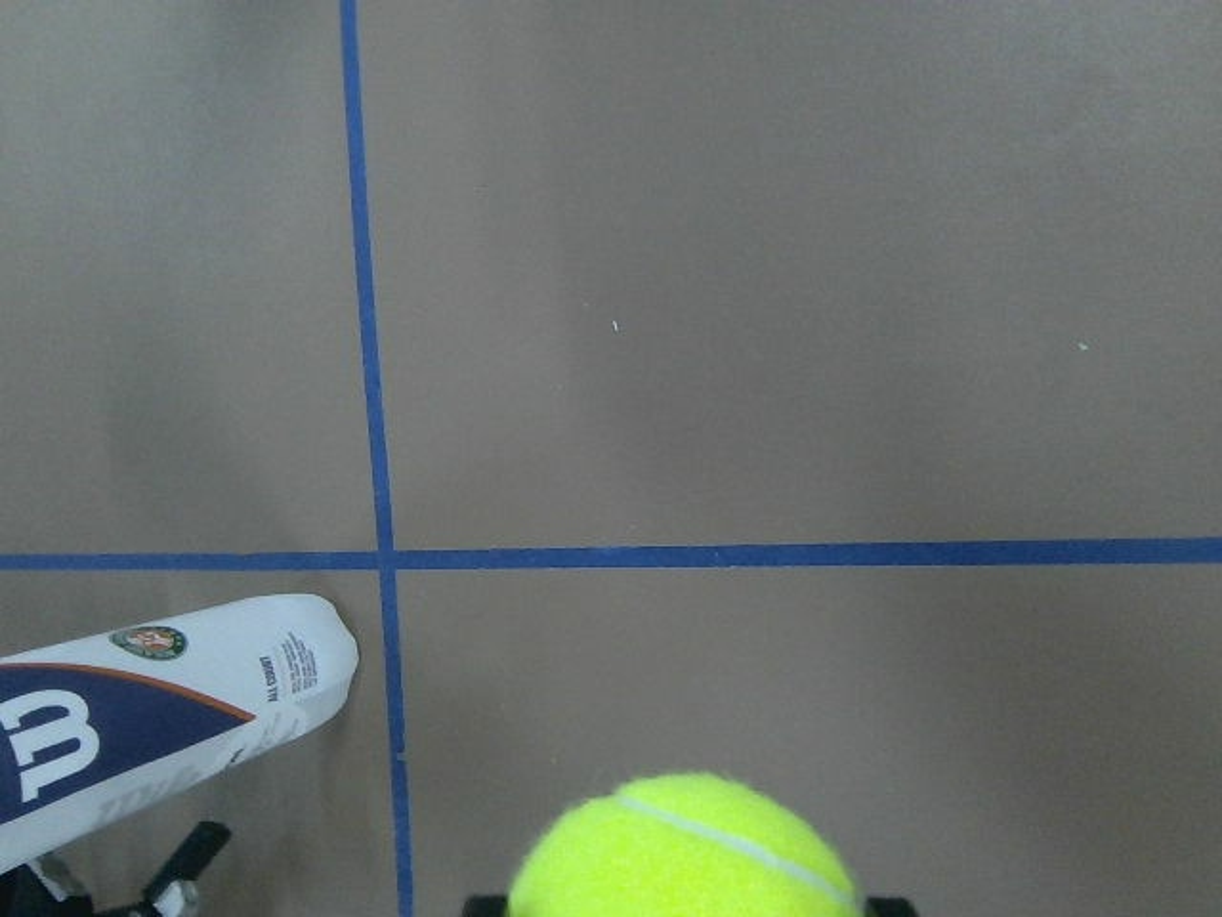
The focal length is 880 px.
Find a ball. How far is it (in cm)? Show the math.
Pixel: (680, 845)
Edge pixels: (537, 845), (827, 845)
Size in the image = 827 - 537 = 290 px
Real size ~ 5.1 cm
Depth = focal length * real size / size in the image = 880 * 5.1 / 290 = 15.5 cm
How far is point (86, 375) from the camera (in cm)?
56.4
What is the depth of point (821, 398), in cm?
39.7
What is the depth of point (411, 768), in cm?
48.1
